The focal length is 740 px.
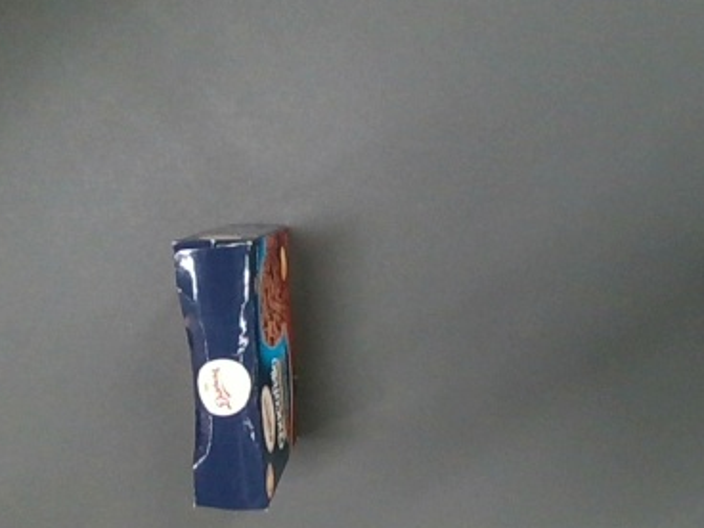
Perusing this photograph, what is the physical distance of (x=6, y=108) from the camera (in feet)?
1.685

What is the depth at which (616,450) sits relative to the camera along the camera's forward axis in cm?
51.4

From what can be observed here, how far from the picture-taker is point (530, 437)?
518mm

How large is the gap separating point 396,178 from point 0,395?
33.1cm

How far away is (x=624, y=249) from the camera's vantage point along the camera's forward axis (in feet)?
1.634

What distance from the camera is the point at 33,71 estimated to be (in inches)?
20.08

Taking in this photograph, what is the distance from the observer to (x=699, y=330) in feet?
1.642

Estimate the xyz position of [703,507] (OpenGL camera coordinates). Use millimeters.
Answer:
(249, -173, -513)

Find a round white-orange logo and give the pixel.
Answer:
(224, 387)

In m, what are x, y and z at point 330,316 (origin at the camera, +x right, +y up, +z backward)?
(-0.016, -0.037, -0.518)

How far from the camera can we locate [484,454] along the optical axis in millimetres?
523

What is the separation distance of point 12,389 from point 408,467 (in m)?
0.298

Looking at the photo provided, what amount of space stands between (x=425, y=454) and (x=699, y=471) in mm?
192

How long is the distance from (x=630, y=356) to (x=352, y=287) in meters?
0.196

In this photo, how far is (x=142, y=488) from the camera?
0.543 m
